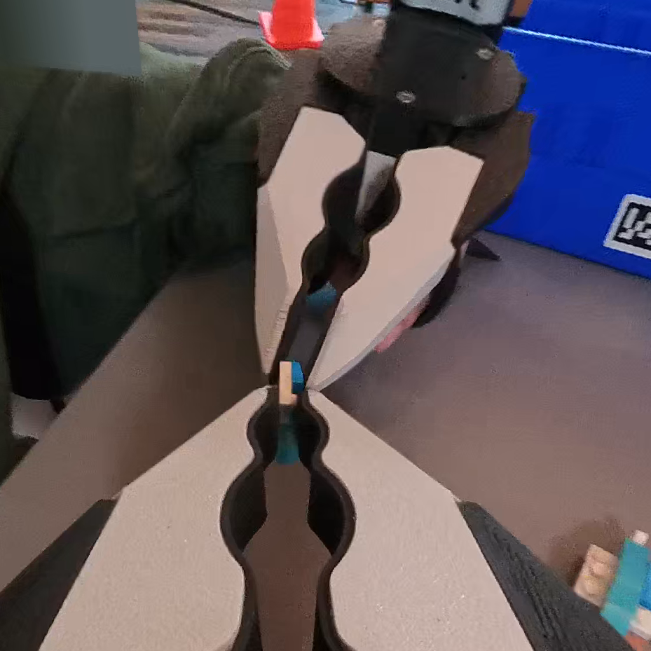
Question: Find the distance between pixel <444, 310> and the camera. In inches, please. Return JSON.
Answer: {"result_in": 12}

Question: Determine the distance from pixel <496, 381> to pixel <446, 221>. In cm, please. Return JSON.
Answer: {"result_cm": 11}

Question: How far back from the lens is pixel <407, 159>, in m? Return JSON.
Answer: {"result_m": 0.20}

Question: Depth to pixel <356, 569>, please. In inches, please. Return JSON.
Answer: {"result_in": 3}

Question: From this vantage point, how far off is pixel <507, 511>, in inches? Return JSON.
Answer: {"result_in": 8}

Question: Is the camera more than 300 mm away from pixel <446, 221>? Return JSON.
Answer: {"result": false}

